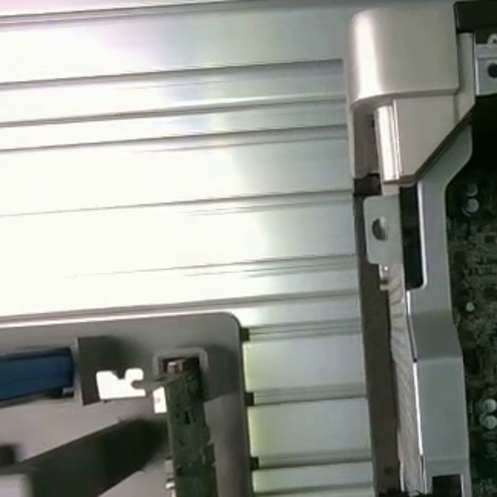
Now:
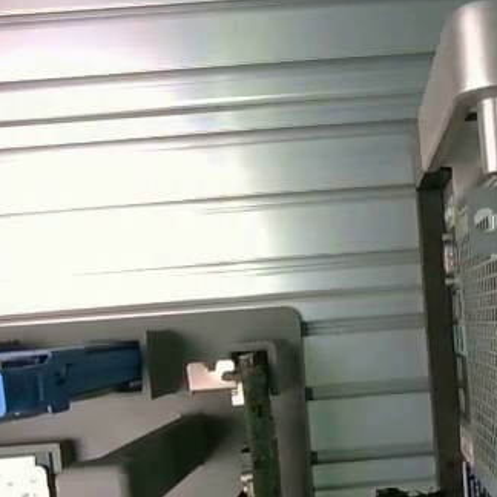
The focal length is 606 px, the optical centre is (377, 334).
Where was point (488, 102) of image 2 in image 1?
[383, 110]
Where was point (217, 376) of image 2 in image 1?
[126, 384]
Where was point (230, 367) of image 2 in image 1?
[140, 375]
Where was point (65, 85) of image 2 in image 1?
[3, 90]
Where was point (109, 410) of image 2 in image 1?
[48, 415]
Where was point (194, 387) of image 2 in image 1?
[104, 395]
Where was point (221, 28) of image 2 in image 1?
[160, 33]
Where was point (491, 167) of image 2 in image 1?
[387, 176]
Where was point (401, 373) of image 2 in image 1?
[340, 379]
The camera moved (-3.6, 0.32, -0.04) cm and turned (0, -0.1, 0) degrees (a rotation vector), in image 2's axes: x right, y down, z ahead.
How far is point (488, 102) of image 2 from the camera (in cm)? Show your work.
Match in image 1: (383, 110)
Lens distortion: small
Corrected for the turn = (383, 110) rotated by (0, 0.1, 0) degrees = (384, 110)
Shift in x = 384 - 488 = -104 px
Pixels from centre = 384 - 377 = 7 px
Depth = (focal length · move right - pixels from centre · move ahead) / shift = (606 · (-3.6) - 7 · (-0.04)) / (-104) = (-2181.6 - (-0.28)) / (-104) = -2181.32 / (-104) = 21.0 cm
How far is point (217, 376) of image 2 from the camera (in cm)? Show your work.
Match in image 1: (126, 384)
Lens distortion: small
Corrected for the turn = (126, 384) rotated by (0, 0.1, 0) degrees = (127, 384)
Shift in x = 127 - 217 = -90 px
Pixels from centre = 127 - 377 = -250 px
Depth = (focal length · move right - pixels from centre · move ahead) / shift = (606 · (-3.6) - (-250) · (-0.04)) / (-90) = (-2181.6 - 10) / (-90) = -2191.6 / (-90) = 24.4 cm
